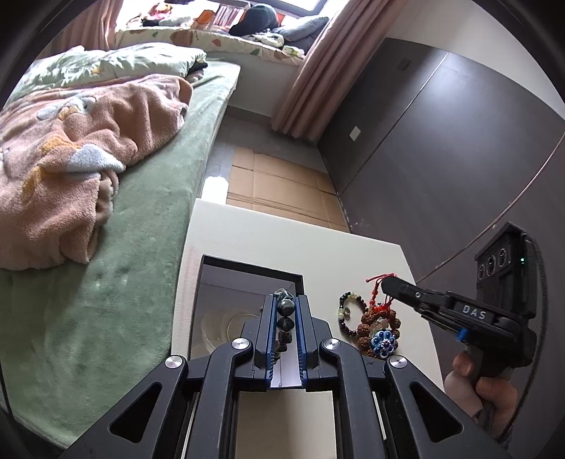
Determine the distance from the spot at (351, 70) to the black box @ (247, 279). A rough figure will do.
161 cm
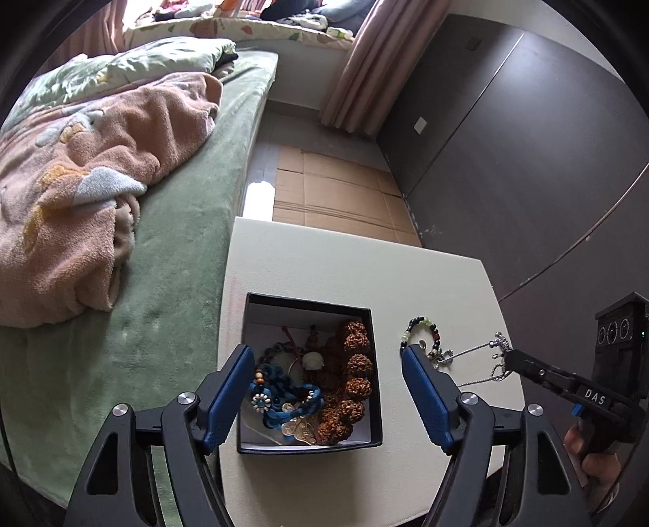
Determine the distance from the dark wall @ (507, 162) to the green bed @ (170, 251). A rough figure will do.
98 cm
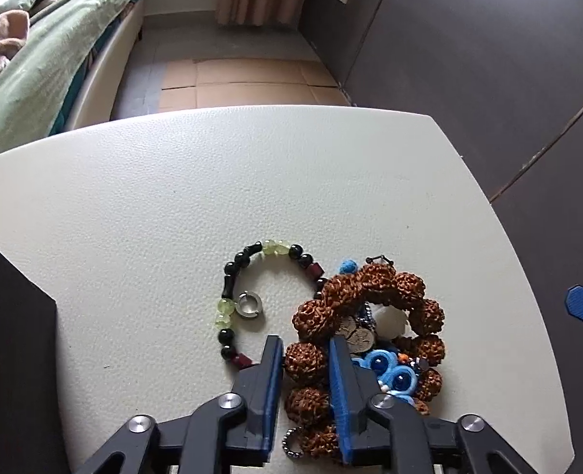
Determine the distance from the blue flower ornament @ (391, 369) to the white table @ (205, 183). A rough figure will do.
14 cm
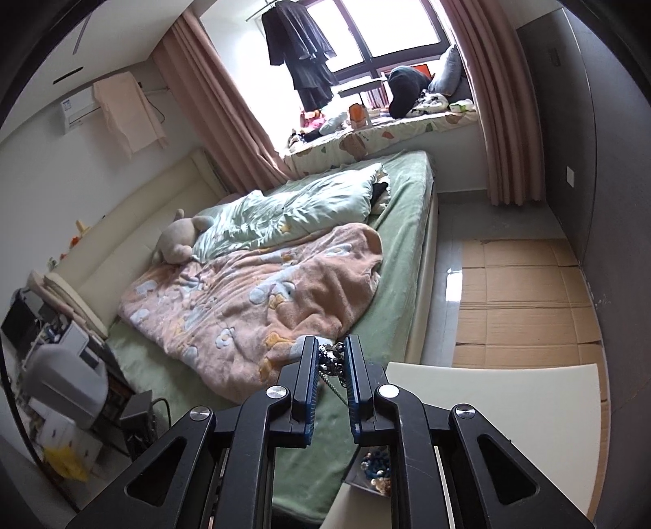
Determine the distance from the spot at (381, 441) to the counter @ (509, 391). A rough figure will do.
40 cm
